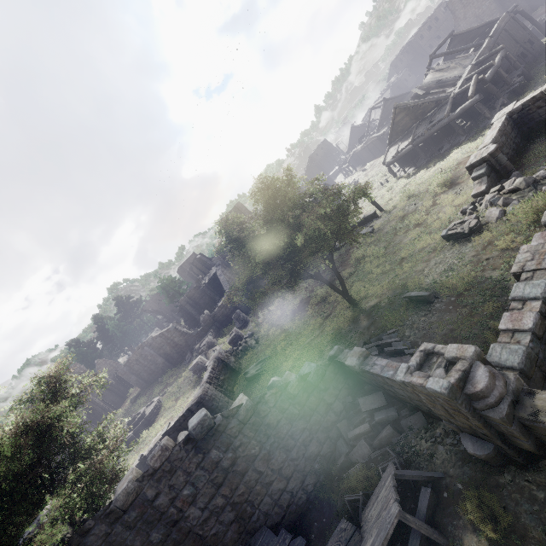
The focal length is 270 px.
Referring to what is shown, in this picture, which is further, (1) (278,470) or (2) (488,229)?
(2) (488,229)

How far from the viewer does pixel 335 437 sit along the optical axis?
391 inches

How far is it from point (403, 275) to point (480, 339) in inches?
272

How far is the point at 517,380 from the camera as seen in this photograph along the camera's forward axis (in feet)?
18.0

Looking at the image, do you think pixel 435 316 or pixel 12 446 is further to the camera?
pixel 435 316

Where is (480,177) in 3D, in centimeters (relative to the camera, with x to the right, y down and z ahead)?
(1220, -559, 1603)

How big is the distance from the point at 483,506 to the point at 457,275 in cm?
943

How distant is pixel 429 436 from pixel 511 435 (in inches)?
122

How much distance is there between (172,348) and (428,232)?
3506 cm

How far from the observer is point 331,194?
46.9ft

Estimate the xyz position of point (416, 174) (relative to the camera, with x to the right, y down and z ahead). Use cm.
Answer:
(1565, -1073, 2972)

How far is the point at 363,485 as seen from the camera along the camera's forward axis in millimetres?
8234

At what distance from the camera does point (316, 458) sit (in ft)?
31.3

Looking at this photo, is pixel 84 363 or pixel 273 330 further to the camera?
pixel 84 363

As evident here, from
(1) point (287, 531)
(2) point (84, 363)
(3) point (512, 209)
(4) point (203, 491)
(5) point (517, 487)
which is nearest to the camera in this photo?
(5) point (517, 487)

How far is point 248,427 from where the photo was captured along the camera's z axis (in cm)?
901

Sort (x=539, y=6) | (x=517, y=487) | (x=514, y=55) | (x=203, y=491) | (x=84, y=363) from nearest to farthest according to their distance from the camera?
(x=517, y=487) → (x=203, y=491) → (x=514, y=55) → (x=539, y=6) → (x=84, y=363)

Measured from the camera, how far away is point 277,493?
8.91 m

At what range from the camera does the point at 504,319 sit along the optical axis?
776 centimetres

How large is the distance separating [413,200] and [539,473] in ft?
67.5

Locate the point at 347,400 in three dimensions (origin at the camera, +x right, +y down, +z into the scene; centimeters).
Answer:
(282, 481, 1030)

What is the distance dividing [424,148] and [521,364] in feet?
104

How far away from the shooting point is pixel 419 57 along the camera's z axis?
59.8 meters
